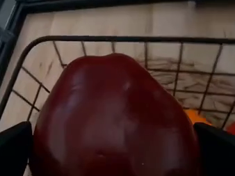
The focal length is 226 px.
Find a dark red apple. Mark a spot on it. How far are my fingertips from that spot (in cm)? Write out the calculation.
Where the fingertips would meet: at (117, 135), depth ≈ 11.0 cm
Dark red apple: at (115, 138), depth ≈ 7.9 cm
Forward = object depth - fingertip depth = 7.9 - 11.0 = -3.1 cm
Right of the fingertips ≈ -0.3 cm
Down from the fingertips ≈ -0.4 cm
Distance = √(forward² + right² + down²) = √((-3.1)² + (-0.3)² + (-0.4)²) = 3.1 cm
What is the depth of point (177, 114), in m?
0.090
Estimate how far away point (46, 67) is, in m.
0.369
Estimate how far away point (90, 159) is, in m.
0.078
